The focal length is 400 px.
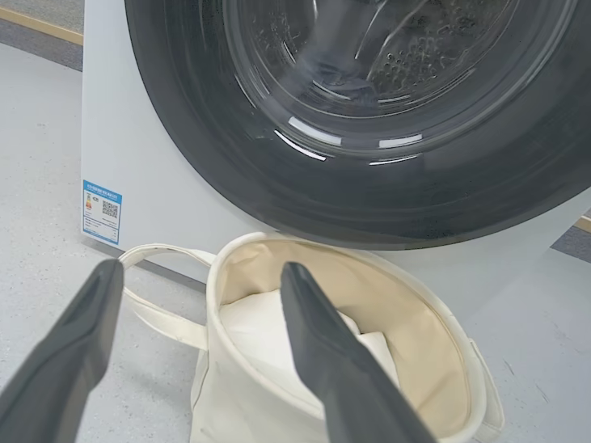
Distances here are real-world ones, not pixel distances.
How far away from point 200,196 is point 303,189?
0.165 meters

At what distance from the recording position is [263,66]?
0.436m

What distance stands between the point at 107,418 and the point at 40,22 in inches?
51.56

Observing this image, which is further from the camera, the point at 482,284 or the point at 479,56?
the point at 482,284

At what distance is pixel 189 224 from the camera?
1.935 feet

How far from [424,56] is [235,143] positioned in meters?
0.211

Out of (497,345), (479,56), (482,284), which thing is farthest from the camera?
(497,345)

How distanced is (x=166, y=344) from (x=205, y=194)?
0.784 feet

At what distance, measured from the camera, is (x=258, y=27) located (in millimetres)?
422

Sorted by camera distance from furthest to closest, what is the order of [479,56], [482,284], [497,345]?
[497,345] → [482,284] → [479,56]

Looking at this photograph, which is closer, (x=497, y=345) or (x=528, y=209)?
(x=528, y=209)

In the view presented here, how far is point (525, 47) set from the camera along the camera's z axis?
39.4cm

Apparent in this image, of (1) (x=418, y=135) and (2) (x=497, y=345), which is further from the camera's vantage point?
(2) (x=497, y=345)

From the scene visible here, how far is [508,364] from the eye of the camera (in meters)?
0.819

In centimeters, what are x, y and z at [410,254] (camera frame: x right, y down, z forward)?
(14.6, 4.4, 56.1)

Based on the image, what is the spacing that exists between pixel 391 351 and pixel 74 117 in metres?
0.934

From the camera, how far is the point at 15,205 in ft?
2.244

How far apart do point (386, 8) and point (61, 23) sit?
47.83 inches

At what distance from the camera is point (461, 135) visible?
1.429 feet

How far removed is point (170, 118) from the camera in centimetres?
43.5

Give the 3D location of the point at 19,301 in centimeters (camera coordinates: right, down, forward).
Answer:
(-42.3, 12.4, 54.4)

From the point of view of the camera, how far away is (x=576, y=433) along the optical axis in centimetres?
74.8

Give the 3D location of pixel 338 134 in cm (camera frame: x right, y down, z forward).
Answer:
(4.6, -9.7, 46.5)
